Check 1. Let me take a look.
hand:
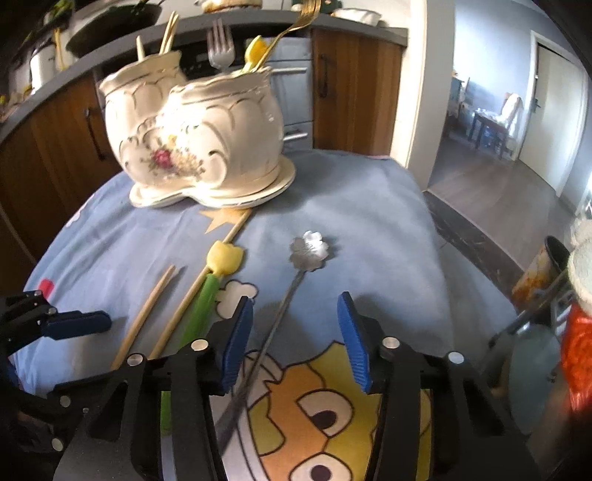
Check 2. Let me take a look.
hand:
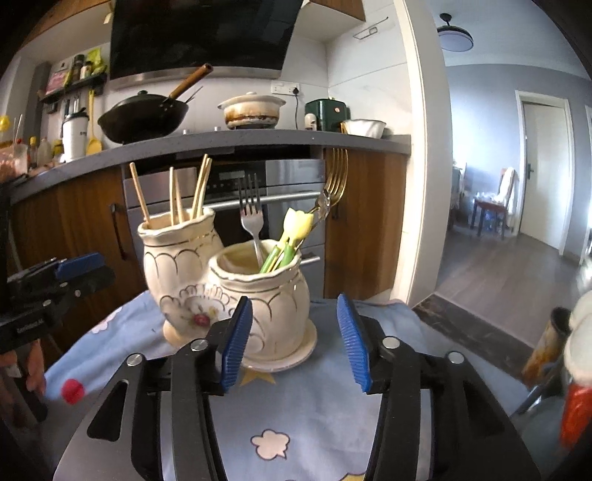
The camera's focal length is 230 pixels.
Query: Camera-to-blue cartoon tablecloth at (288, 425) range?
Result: 151 millimetres.
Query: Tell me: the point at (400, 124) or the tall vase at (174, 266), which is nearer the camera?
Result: The tall vase at (174, 266).
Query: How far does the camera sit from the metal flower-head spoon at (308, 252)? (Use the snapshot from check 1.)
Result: 162 millimetres.
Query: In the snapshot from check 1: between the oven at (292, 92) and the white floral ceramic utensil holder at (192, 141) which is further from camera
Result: The oven.
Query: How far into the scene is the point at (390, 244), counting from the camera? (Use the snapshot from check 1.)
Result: 166 millimetres.
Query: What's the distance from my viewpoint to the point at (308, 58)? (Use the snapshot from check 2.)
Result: 1071 millimetres.
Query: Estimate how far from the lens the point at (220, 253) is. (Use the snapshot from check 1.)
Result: 158 millimetres.
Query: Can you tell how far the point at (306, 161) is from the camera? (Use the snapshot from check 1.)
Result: 249 millimetres.
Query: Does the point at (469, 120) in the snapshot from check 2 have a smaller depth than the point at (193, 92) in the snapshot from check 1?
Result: No.
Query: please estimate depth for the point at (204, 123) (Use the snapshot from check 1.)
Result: 129 millimetres.
